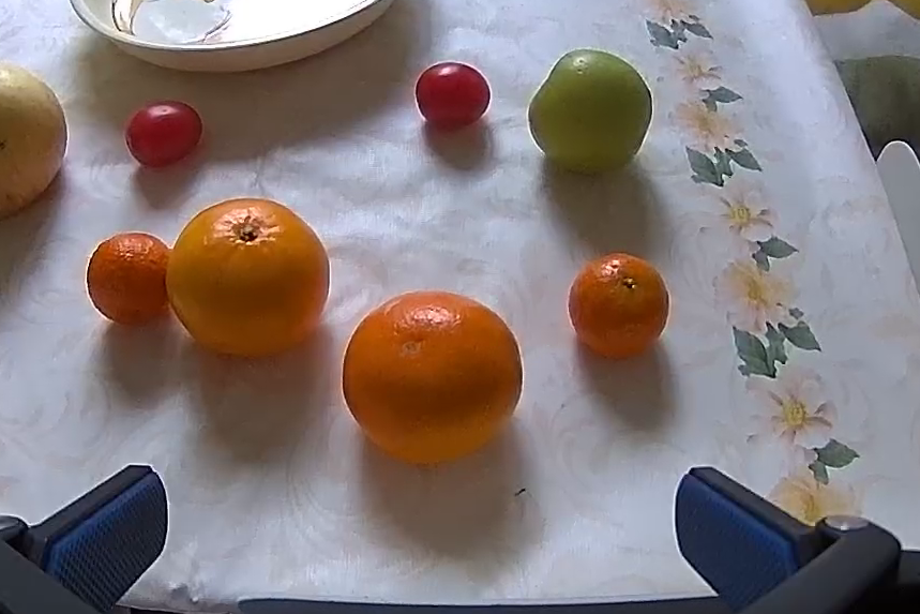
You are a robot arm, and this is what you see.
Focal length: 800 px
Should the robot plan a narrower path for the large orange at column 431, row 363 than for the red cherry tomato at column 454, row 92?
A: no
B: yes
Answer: A: no
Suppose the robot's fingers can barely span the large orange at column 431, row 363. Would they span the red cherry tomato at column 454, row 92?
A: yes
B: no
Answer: A: yes
